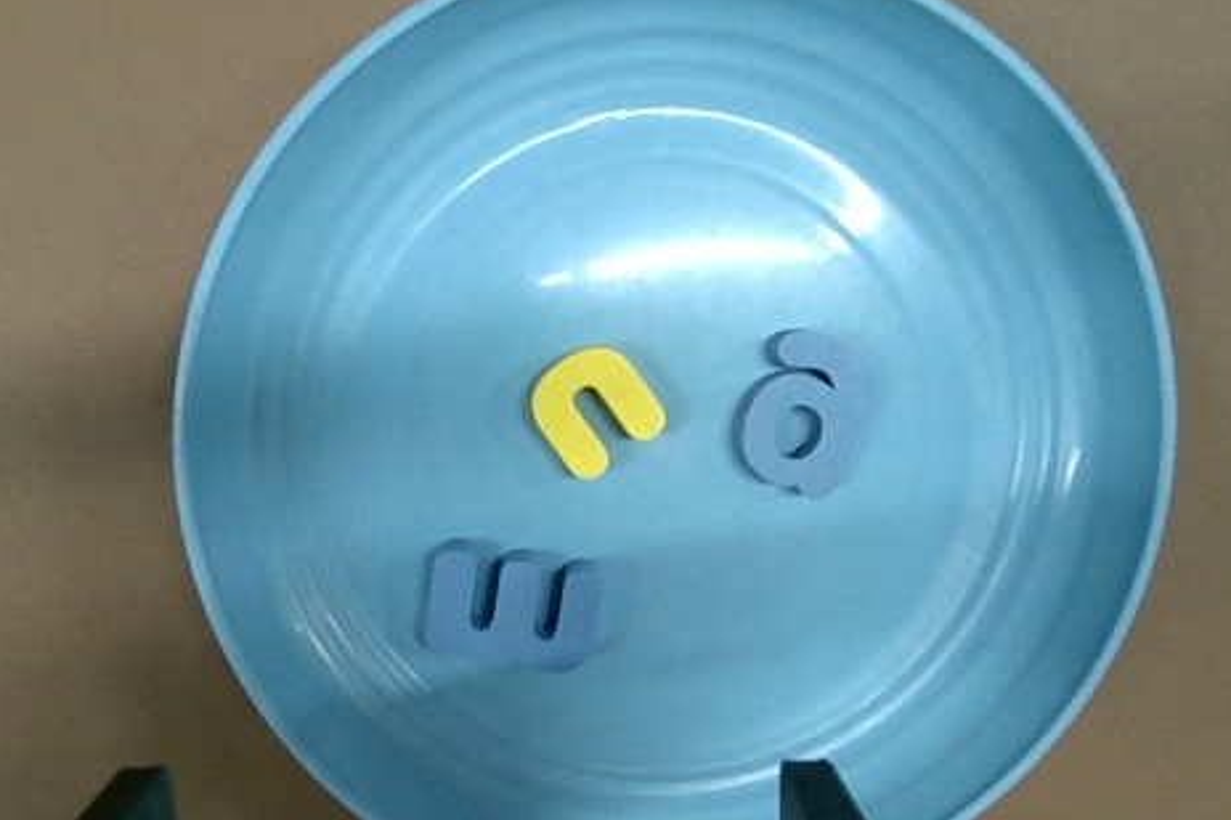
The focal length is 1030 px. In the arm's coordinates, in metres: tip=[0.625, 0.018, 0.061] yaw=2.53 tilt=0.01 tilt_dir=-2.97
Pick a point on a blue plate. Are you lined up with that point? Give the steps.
Blue plate: at (728, 160)
Where the gripper would land: (491, 652)
Gap right in the image ≈ 0.051 m
Gap up in the image ≈ 0.104 m
Image right, in the arm's axes = (cos(yaw), sin(yaw)) = (cos(2.53), sin(2.53)) = (-0.819, 0.574)
Image up, in the arm's axes = (-sin(yaw), cos(yaw)) = (-0.574, -0.819)
Move = gap right * image right + gap up * image up = 0.051 * (-0.819, 0.574) + 0.104 * (-0.574, -0.819) = (-0.101, -0.056) m
New position = tip + move = (0.625, 0.018) + (-0.101, -0.056) = (0.524, -0.038) m
Length of the move = sqrt((-0.101)^2 + (-0.056)^2) = 0.115 m
Lined up (within 0.02 m)? 0.115 >= 0.02, so no
